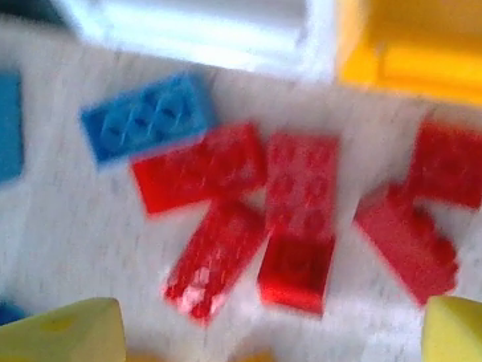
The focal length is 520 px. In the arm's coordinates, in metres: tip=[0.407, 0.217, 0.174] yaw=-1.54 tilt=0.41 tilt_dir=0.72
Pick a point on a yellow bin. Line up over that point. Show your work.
Yellow bin: pixel (474, 78)
Where the gripper would land: (360, 152)
Error right in the picture ≈ 0.046 m
Error up in the picture ≈ 0.038 m
Picture right, in the arm's axes = (cos(yaw), sin(yaw)) = (cos(-1.54), sin(-1.54)) = (0.031, -1.000)
Picture up, in the arm's axes = (-sin(yaw), cos(yaw)) = (1.000, 0.031)
Move = error right × picture right + error up × picture up = 0.046 × (0.031, -1.000) + 0.038 × (1.000, 0.031) = (0.039, -0.045) m
Goal = tip + move = (0.407, 0.217) + (0.039, -0.045) = (0.446, 0.172) m
Length of the move = √(0.039² + (-0.045)²) = 0.060 m
Lined up to begin with (within 0.02 m)? 0.060 ≥ 0.02, so no
